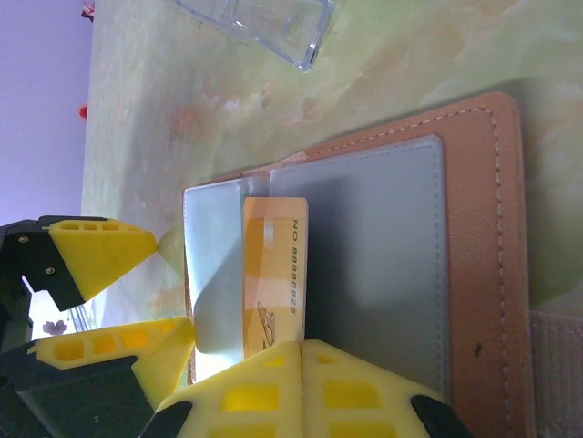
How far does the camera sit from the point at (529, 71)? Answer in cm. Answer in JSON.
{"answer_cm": 6.8}
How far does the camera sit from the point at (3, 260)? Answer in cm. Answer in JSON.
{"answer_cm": 18.5}
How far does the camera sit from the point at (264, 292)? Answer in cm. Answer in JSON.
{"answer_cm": 11.1}
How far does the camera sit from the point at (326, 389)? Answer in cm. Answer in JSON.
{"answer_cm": 6.9}
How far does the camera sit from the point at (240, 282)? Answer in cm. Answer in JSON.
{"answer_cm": 13.8}
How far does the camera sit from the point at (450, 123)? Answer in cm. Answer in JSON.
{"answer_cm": 7.9}
